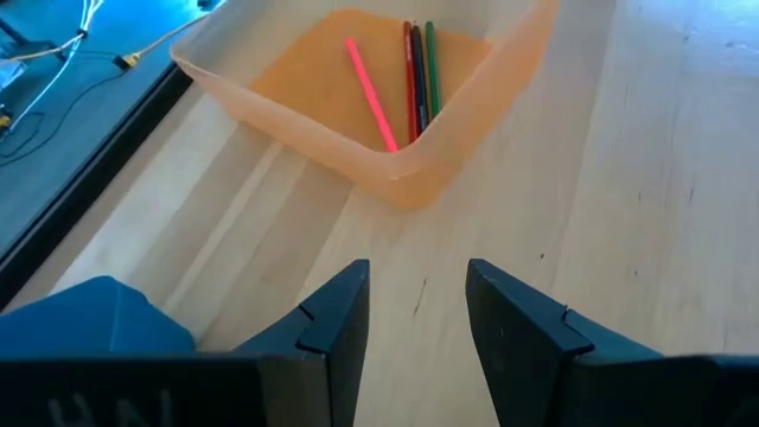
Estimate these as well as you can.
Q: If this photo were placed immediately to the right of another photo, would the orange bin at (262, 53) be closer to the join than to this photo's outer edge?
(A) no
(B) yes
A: (B)
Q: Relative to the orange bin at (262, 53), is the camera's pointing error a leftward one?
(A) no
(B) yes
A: (A)
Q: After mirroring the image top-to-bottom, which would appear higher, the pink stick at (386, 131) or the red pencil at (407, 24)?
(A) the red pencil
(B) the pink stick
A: (B)
